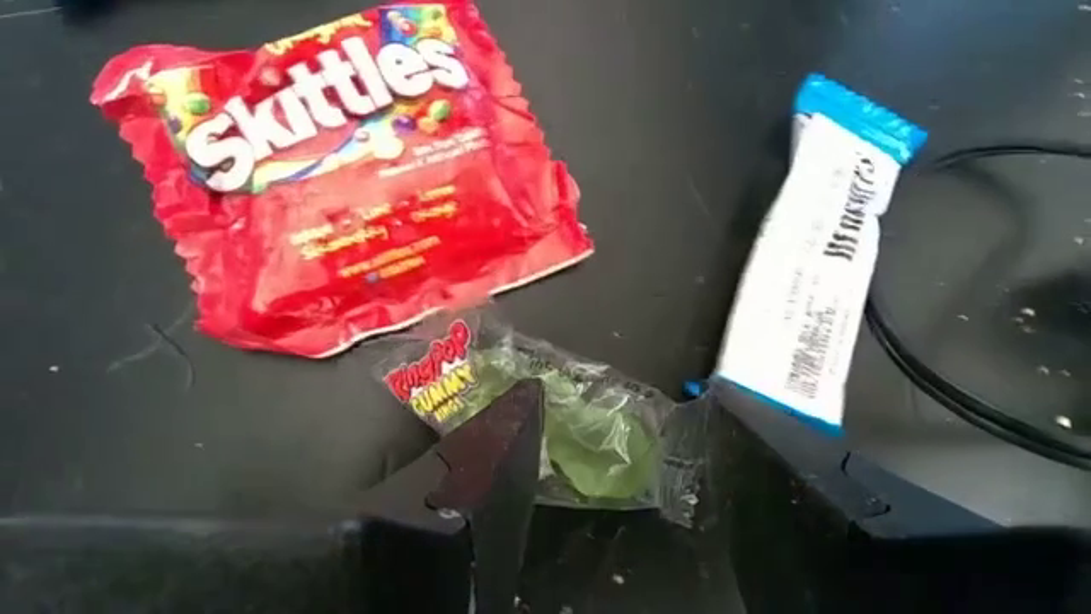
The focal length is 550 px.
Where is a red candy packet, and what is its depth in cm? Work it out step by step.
Pixel: (365, 196)
Edges: (163, 226), (521, 96)
Apparent size = √((521 - 163)² + (226 - 96)²) = 381 px
Real size ≈ 7.9 cm
Depth = focal length × real size / apparent size = 550 × 7.9 / 381 = 11.4 cm
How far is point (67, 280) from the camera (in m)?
0.110
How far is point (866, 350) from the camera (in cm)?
13.7
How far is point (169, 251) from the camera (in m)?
0.115
